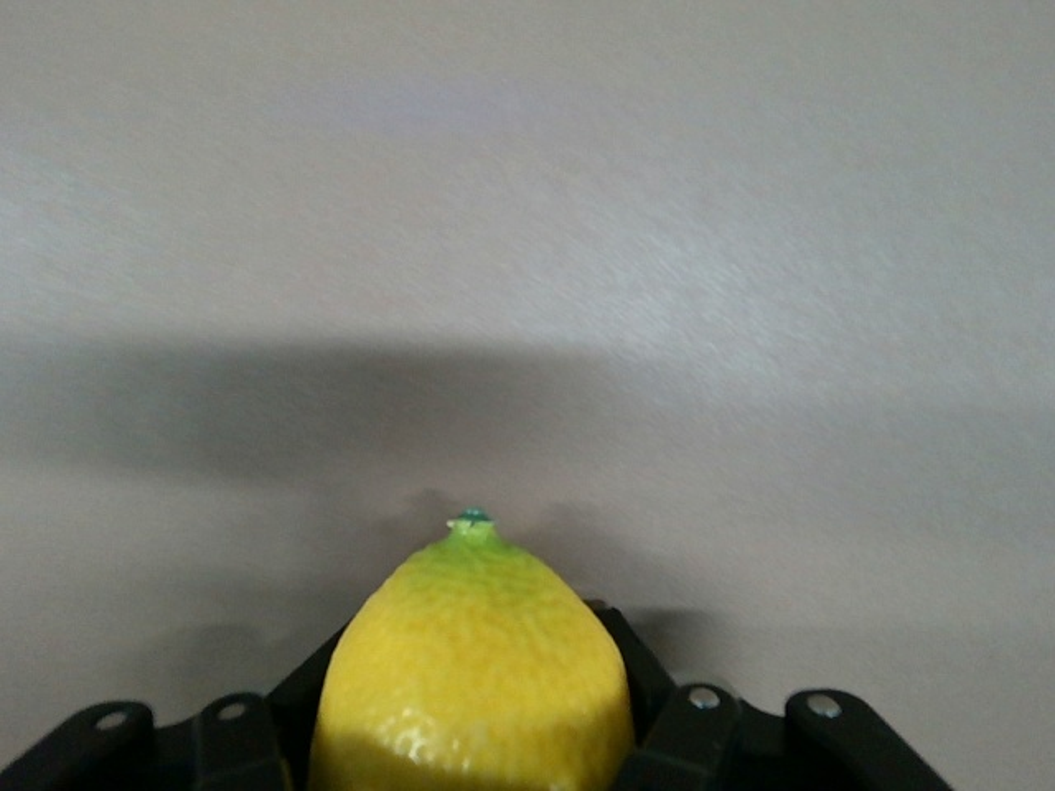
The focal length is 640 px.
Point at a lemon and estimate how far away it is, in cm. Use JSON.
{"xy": [473, 676], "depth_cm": 10.1}
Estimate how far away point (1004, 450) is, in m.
0.151
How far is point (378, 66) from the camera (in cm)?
14.2
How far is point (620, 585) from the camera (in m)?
0.152
